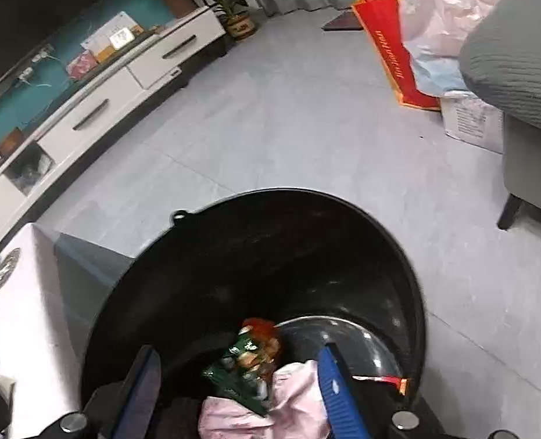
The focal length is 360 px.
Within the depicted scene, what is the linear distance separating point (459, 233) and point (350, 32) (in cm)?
130.6

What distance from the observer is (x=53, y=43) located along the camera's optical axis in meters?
1.565

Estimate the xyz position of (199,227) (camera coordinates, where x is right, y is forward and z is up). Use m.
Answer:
(-0.054, 0.266, -0.006)

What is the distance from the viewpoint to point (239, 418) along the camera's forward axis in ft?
0.888

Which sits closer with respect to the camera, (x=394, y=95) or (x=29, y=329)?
(x=29, y=329)

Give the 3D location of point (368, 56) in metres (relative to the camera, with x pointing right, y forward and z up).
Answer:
(0.396, 1.300, 0.661)

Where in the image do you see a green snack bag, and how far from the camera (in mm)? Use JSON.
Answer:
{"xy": [242, 367], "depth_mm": 302}

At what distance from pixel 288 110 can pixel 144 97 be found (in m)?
0.954

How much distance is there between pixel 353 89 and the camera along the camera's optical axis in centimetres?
115.9

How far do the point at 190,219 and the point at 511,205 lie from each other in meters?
0.593

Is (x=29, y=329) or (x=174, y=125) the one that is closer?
(x=29, y=329)

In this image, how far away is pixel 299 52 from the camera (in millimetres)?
1597

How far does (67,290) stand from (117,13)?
1.986 metres

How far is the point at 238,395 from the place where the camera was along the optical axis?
0.282 m

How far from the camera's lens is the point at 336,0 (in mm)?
1867

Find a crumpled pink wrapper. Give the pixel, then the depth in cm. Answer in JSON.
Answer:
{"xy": [276, 431], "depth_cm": 26.0}

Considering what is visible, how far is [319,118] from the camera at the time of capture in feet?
3.649

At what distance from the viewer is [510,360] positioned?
0.450m

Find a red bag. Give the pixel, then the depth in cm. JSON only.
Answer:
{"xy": [389, 46], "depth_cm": 84.9}
